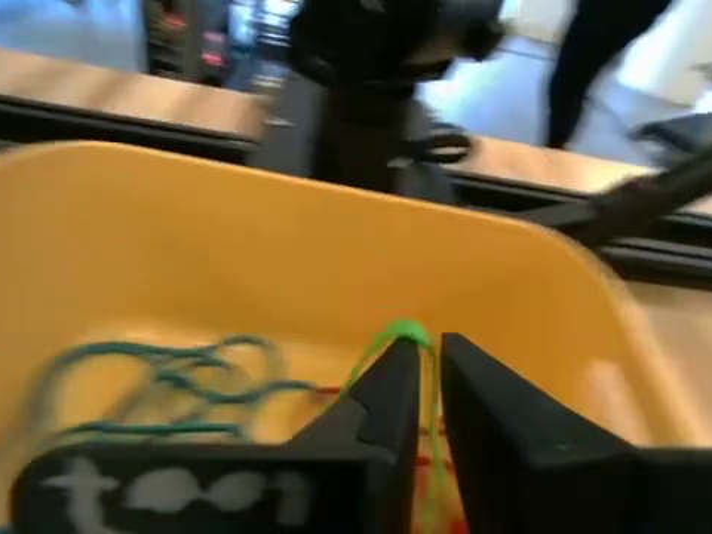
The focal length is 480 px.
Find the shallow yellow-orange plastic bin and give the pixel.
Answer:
(135, 254)

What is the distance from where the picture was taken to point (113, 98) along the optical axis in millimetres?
360

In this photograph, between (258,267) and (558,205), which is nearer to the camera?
(258,267)

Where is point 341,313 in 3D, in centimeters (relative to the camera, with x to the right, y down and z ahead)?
(-0.6, 1.9, 20.1)

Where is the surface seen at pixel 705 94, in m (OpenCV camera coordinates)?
(1.989, -0.986, 2.584)

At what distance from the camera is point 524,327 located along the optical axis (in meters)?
0.18

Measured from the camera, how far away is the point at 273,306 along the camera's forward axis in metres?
0.20

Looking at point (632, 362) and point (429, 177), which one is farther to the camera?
point (429, 177)

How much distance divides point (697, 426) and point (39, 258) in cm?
28.3

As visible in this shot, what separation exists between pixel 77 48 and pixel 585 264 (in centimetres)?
249.0

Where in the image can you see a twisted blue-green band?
[214,396]

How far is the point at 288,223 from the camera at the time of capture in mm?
180

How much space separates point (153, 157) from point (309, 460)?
0.517ft

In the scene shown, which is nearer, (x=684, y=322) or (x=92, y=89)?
(x=684, y=322)

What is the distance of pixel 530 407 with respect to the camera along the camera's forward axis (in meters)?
0.07

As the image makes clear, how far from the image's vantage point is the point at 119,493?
0.04 m

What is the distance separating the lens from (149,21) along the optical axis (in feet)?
5.84

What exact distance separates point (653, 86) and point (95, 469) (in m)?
3.43

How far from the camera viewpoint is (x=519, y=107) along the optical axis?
2.37 metres
